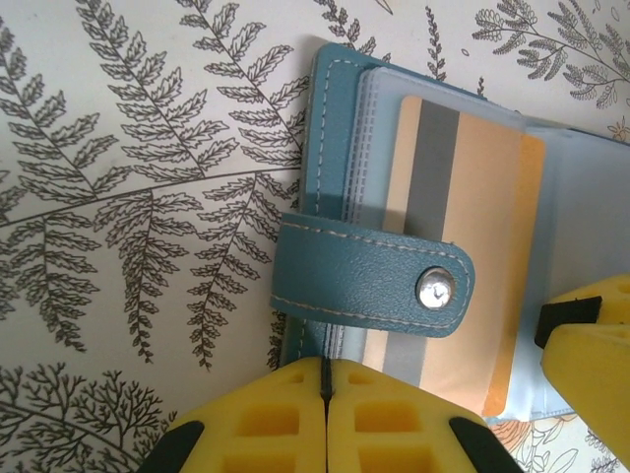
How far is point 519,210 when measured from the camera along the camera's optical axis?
0.115 meters

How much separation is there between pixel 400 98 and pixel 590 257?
0.308 ft

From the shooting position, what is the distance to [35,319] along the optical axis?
71 millimetres

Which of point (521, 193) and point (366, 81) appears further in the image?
point (521, 193)

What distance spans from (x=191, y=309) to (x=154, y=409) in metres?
0.022

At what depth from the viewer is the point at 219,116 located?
85 millimetres

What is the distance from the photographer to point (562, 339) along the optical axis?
0.323 feet

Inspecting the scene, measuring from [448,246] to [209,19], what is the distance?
7.2cm

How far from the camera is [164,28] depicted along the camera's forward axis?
7.9cm

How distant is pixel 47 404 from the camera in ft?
0.237

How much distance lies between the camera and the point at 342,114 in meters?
0.091

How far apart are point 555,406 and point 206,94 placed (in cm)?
14.7

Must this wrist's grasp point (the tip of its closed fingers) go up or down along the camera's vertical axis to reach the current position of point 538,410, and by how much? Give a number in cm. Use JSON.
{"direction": "down", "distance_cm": 2.4}

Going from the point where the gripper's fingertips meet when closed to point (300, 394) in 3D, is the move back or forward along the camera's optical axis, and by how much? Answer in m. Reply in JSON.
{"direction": "back", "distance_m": 0.022}

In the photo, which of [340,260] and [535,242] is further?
[535,242]

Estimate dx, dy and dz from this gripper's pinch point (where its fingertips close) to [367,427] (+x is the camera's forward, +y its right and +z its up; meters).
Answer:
(-0.023, 0.007, -0.001)

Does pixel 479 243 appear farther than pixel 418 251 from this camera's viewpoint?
Yes

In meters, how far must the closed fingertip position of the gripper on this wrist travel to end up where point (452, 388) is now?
0.040

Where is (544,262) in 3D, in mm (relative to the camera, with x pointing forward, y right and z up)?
(122, 72, -8)

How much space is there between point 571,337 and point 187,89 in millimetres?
109

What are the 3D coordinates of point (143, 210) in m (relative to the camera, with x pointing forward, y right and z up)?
(0.078, -0.036, 0.005)

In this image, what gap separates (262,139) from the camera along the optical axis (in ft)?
0.294

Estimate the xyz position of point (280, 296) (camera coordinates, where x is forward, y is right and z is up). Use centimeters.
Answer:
(8.2, -0.8, -1.3)

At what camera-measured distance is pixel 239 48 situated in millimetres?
86

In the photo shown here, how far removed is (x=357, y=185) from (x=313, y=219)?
1.8 centimetres
